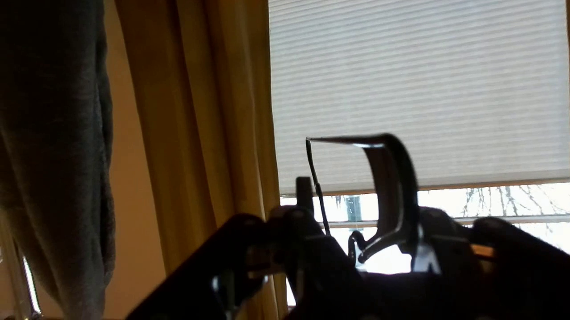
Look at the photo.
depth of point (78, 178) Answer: It's about 16.2 centimetres away.
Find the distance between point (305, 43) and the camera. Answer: It's roughly 116.0 centimetres from the lens.
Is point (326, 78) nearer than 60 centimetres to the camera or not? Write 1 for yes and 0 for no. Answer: 0
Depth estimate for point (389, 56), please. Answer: I'd estimate 109.7 centimetres.
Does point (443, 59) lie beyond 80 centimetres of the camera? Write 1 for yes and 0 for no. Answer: 1
